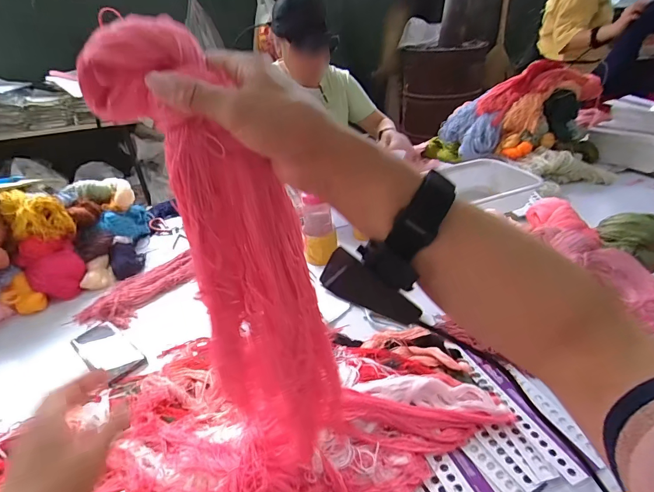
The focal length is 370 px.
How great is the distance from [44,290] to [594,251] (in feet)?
3.686

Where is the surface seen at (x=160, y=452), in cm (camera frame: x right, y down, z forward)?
(-21.8, 26.9, 48.3)

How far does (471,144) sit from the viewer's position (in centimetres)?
131.6

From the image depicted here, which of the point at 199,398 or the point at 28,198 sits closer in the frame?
the point at 199,398

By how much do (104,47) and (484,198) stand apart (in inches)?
39.44

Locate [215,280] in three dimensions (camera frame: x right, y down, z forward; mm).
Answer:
(-99, 31, 328)

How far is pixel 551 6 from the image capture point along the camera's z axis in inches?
77.91

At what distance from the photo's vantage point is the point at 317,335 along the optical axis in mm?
387

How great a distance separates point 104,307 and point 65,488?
605mm

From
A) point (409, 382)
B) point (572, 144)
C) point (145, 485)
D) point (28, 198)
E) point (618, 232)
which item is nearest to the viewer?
point (145, 485)

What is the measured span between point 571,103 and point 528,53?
1.095 meters

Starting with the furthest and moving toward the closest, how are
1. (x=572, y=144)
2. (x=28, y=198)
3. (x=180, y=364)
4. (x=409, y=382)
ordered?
(x=572, y=144), (x=28, y=198), (x=180, y=364), (x=409, y=382)

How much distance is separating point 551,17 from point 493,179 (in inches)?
62.20

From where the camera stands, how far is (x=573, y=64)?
6.746 feet

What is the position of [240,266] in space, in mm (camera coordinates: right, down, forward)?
(-79, 19, 335)

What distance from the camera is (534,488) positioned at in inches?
18.08

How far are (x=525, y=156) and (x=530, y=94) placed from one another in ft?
0.679

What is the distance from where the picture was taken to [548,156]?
122.8cm

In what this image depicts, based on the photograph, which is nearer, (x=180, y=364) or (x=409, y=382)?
(x=409, y=382)

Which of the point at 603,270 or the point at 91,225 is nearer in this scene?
the point at 603,270

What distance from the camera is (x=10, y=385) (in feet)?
2.120

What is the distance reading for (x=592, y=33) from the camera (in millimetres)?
1829

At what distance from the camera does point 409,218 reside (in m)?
0.240
